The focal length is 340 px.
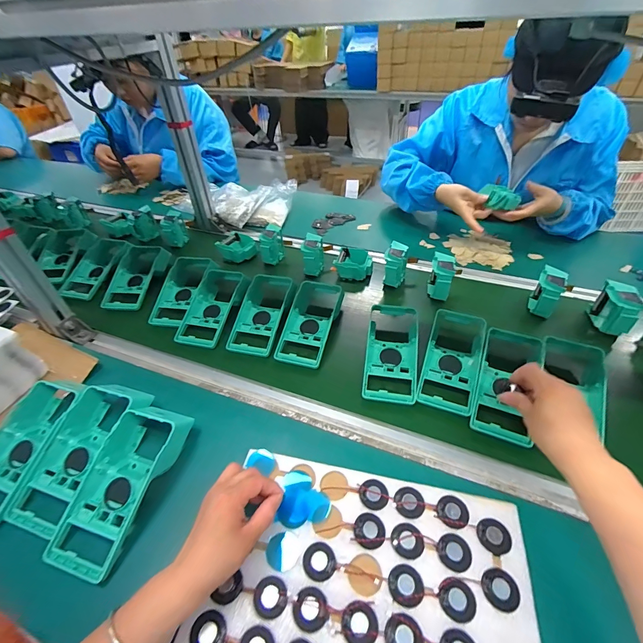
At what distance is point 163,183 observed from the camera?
1165 mm

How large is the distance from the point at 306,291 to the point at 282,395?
0.732ft

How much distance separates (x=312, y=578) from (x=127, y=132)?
1.558 metres

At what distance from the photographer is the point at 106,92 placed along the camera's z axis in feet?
3.502

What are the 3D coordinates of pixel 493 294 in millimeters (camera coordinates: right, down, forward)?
(361, -56, 709)

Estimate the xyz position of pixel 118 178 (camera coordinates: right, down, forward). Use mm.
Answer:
(-740, -522, 1231)

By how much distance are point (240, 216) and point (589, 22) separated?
75.5 cm

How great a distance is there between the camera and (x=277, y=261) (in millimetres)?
826

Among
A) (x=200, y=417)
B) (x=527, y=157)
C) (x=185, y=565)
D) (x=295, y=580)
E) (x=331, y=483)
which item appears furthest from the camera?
(x=527, y=157)

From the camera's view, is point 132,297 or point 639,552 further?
point 132,297

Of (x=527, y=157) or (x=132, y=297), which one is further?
(x=527, y=157)

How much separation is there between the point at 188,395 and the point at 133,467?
0.120m

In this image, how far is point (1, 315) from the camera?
0.653 meters

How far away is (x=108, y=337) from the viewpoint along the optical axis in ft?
2.145

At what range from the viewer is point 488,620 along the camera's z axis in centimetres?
31.6

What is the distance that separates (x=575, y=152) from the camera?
79.2cm

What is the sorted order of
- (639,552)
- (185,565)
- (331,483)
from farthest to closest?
(331,483) > (185,565) > (639,552)

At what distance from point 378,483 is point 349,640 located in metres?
0.146

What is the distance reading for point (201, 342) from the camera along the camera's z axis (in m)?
0.620

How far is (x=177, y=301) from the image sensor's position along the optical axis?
27.68 inches

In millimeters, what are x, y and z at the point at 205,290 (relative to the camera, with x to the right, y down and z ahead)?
(-235, -63, 683)

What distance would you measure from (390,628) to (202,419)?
0.331 metres

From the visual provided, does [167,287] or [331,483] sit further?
[167,287]
